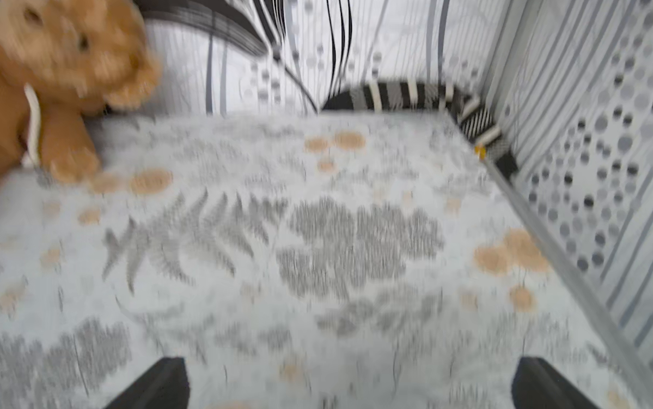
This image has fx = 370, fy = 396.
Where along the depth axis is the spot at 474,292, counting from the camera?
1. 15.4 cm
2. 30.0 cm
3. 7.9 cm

2

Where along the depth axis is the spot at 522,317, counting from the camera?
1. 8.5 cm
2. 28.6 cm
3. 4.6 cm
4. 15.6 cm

2

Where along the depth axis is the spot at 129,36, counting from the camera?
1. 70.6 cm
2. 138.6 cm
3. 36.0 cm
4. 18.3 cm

3

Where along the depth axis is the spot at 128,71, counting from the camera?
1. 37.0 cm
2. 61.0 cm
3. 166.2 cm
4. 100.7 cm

1

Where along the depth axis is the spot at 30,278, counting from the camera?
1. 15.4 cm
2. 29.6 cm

2

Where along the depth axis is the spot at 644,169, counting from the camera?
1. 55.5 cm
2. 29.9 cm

2

